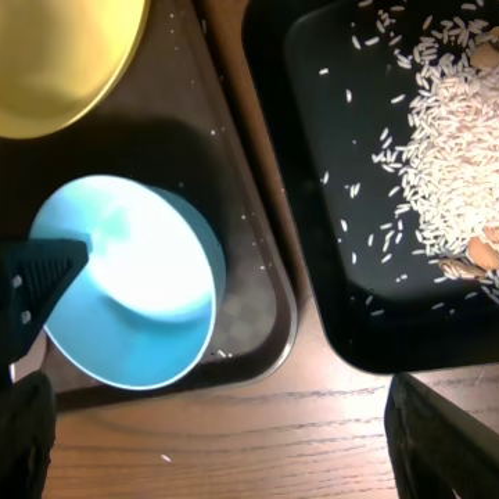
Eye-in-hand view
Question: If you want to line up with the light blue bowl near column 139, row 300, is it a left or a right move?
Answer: Relative to the end effector, the light blue bowl near column 139, row 300 falls on the left.

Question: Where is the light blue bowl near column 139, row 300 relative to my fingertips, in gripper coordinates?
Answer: Using the gripper's own axes, the move from the fingertips to the light blue bowl near column 139, row 300 is 4.9 cm left, 7.7 cm down and 17.2 cm forward.

